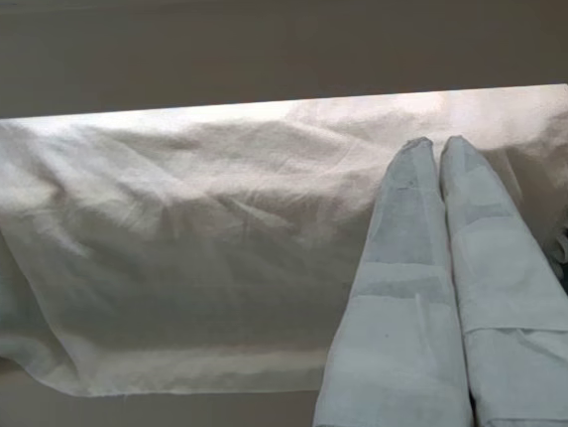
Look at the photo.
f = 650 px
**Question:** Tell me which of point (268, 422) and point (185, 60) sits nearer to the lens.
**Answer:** point (185, 60)

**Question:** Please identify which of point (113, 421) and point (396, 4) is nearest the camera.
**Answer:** point (396, 4)

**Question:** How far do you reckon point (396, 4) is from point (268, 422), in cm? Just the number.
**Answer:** 61.6

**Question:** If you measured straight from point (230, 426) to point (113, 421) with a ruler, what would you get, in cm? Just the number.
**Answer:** 15.0

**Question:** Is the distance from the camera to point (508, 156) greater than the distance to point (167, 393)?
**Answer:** Nope.

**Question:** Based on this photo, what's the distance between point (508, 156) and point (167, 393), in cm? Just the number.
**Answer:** 50.0

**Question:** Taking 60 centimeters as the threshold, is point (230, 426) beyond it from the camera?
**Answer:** Yep.

